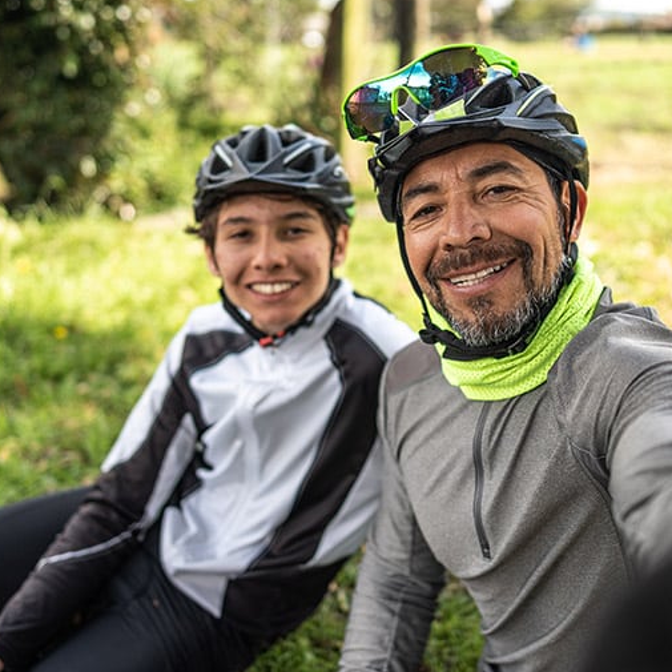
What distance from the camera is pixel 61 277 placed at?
647 cm

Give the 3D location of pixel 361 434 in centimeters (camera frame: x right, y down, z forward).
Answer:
(8, 30, 266)

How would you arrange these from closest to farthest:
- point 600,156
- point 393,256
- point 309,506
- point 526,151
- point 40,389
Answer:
point 526,151
point 309,506
point 40,389
point 393,256
point 600,156

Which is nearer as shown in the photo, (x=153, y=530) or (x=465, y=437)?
(x=465, y=437)

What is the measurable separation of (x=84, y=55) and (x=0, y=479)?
20.4 feet

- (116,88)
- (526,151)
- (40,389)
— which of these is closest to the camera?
(526,151)

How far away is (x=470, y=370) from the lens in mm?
2041

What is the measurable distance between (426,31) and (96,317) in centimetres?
591

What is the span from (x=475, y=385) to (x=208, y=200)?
121 centimetres

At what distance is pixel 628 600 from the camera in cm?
98

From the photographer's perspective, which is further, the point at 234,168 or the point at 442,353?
the point at 234,168

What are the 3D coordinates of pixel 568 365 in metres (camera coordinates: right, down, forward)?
(0.50, 0.06, 1.87)

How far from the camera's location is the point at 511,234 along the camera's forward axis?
196 cm

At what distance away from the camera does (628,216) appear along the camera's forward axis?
7.49m

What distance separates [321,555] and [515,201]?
129 centimetres

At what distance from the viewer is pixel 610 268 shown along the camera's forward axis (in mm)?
6244

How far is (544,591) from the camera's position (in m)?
2.00

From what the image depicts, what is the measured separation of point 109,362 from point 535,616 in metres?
3.92

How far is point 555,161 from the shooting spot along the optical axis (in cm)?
204

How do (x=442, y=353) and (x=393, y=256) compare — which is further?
(x=393, y=256)

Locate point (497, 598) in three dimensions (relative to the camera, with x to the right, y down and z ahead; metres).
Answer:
(0.39, 0.63, 2.11)

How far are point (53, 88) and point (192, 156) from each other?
9.63 feet

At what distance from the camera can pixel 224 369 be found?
2846 millimetres
